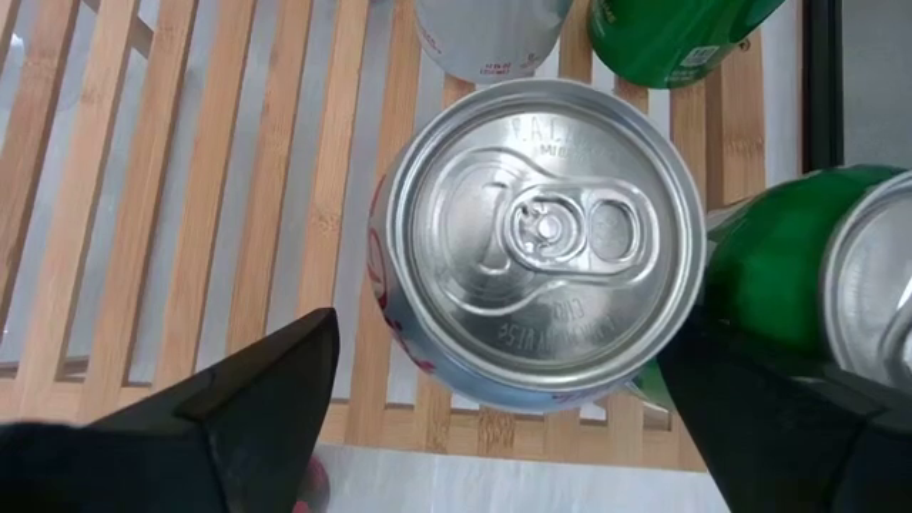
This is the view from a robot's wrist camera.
<question>Numbering the items starting from the image's right edge, which gets number 1, the green can at (x=777, y=271) or the silver can at (x=539, y=244)?</question>
<answer>the green can</answer>
<question>Which way would a fan aimed from the silver can at (x=539, y=244) at the green can at (x=777, y=271) push the air, right or left as seen by the camera?</question>
<answer>right</answer>
